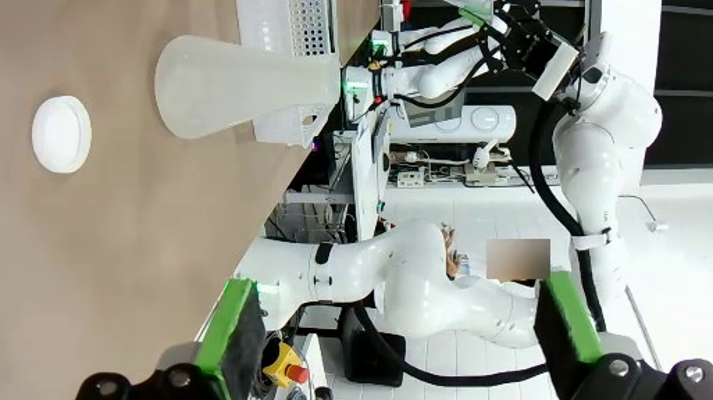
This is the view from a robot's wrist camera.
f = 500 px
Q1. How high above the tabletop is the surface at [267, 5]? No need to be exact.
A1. 2 inches

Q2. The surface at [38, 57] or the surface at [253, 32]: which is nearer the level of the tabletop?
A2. the surface at [38, 57]

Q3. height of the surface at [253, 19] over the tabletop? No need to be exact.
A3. 1 inch

